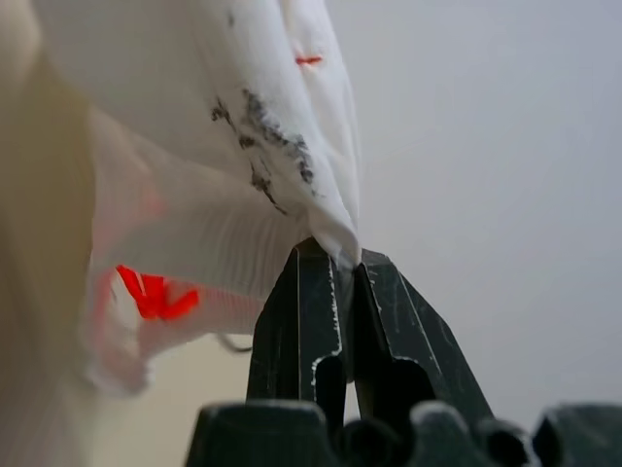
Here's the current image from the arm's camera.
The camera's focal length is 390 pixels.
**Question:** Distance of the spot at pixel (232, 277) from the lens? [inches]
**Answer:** about 4.2 inches

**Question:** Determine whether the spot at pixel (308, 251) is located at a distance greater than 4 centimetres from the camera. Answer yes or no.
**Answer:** yes

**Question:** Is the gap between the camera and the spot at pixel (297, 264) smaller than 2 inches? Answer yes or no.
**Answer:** no

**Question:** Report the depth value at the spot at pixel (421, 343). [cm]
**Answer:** about 6.1 centimetres

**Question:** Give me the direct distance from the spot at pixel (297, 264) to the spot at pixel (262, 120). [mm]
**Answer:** about 26 millimetres

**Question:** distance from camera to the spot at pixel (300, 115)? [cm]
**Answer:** about 6.5 centimetres

